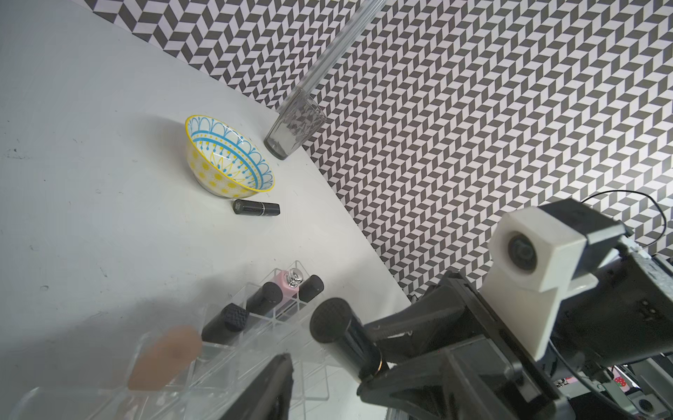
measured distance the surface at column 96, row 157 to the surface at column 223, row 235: 13.3 cm
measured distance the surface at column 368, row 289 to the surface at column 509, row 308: 39.9 cm
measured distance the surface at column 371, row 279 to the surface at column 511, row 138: 51.2 cm
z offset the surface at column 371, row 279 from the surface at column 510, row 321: 42.7 cm
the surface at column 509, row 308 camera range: 15.4 cm
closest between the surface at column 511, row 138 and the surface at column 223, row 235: the surface at column 223, row 235
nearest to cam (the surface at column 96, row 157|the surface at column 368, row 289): the surface at column 96, row 157
